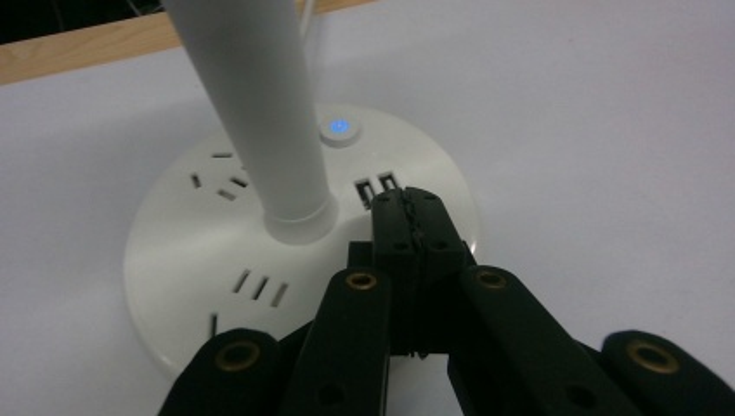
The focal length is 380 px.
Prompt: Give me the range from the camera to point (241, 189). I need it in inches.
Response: Estimated at 5.2 inches.

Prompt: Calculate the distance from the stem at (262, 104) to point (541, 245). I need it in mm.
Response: Straight line: 120 millimetres.

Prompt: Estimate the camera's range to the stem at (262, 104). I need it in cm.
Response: Approximately 7.8 centimetres.

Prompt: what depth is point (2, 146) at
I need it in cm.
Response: The depth is 19.3 centimetres.

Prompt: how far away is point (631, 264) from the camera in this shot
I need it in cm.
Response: The camera is 14.2 centimetres from point (631, 264).

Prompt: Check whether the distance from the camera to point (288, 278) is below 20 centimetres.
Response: Yes.

